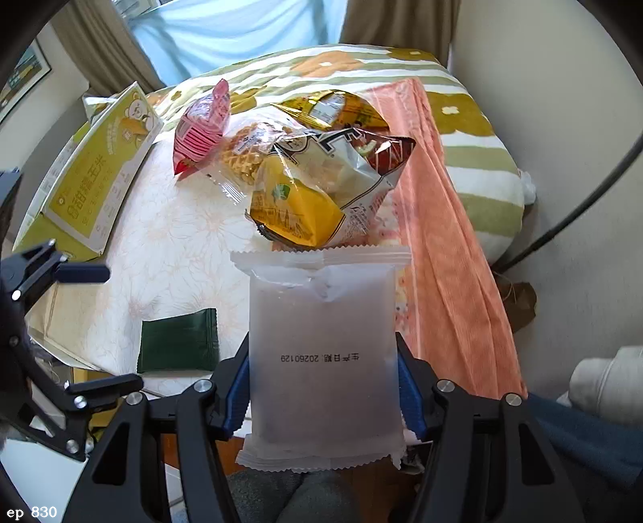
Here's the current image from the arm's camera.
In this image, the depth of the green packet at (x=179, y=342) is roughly 7.1 inches.
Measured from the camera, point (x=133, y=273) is 8.8 inches away.
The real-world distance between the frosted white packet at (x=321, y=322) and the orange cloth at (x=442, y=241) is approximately 3.6 inches.
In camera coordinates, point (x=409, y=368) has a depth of 3.4 inches.
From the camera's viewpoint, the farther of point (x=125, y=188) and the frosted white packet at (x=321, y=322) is point (x=125, y=188).
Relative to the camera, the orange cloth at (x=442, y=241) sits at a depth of 5.4 inches.
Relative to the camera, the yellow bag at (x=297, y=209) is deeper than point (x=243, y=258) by 1.0 inches.
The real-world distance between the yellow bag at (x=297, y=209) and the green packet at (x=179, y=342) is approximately 5.9 inches.
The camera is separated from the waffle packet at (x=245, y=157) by 9.1 inches.
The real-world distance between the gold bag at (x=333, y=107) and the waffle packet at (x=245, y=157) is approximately 4.1 inches.
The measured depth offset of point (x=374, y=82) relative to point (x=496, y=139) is 7.2 inches.
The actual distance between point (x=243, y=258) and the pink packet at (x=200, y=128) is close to 8.9 inches.
